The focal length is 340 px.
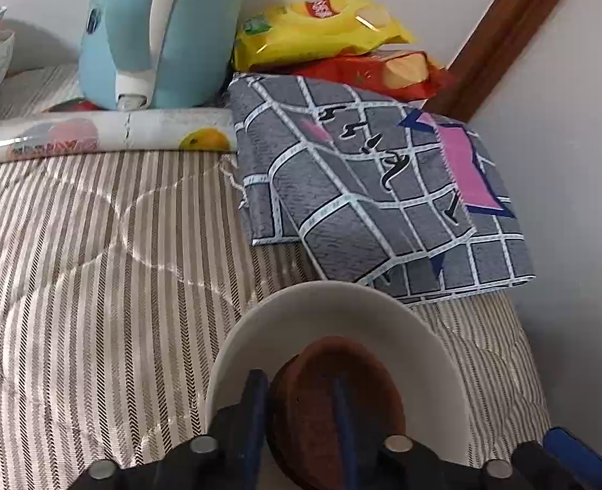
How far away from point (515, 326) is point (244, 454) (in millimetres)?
314

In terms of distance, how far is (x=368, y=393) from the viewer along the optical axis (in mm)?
138

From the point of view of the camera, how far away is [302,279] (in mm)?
220

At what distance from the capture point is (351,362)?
0.462 ft

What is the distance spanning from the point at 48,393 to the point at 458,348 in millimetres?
279

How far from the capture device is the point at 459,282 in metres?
0.27

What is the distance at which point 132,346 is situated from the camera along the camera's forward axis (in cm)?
15.7

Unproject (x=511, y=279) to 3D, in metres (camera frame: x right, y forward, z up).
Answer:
(0.192, 0.263, -0.025)

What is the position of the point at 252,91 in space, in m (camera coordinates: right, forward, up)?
(-0.033, 0.217, 0.108)

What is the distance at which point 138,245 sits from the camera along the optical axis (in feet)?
0.63

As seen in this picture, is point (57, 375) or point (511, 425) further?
point (511, 425)

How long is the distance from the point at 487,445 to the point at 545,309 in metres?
0.26

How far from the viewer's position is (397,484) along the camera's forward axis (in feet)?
0.20

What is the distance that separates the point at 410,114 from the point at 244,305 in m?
0.21

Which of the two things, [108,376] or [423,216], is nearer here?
[108,376]

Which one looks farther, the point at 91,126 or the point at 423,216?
the point at 423,216

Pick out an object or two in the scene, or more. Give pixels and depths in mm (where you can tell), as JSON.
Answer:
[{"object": "folded checked cloth", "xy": [376, 199]}, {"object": "striped bedcover", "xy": [48, 287], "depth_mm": 156}]

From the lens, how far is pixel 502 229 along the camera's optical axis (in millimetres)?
280
